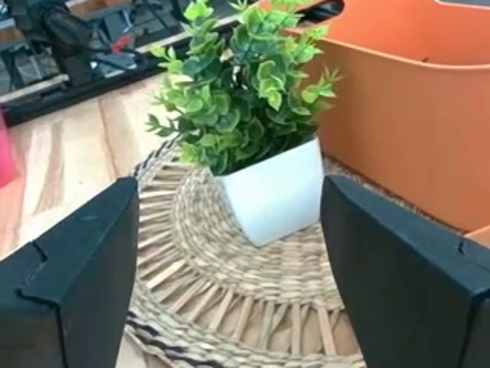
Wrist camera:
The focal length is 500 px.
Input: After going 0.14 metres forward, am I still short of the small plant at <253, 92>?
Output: yes
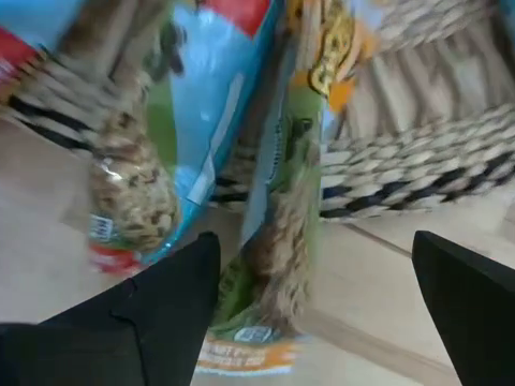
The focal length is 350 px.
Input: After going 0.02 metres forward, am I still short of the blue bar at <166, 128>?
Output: no
